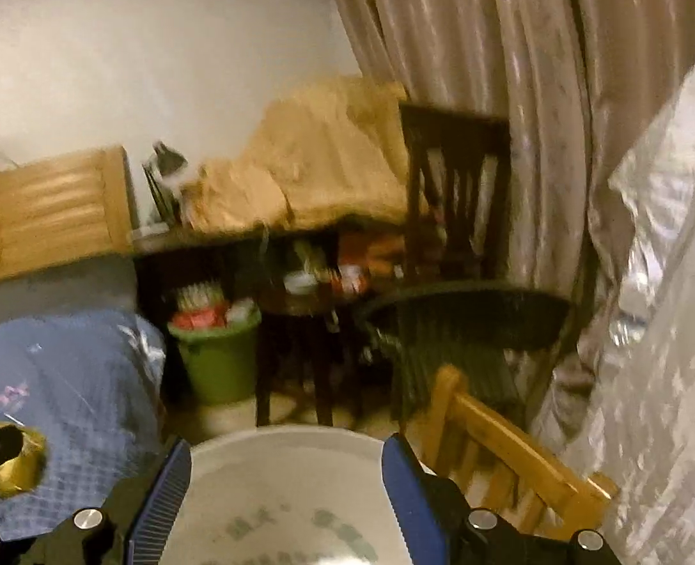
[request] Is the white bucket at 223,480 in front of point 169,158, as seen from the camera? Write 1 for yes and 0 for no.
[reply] 1
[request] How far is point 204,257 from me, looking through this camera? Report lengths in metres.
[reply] 1.30 meters.
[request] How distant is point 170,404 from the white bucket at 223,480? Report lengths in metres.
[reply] 1.14 meters.
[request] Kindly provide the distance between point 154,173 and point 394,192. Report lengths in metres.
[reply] 1.16 meters.
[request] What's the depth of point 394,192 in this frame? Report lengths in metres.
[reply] 1.25 meters.
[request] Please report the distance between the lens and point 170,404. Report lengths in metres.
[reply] 1.27 meters.
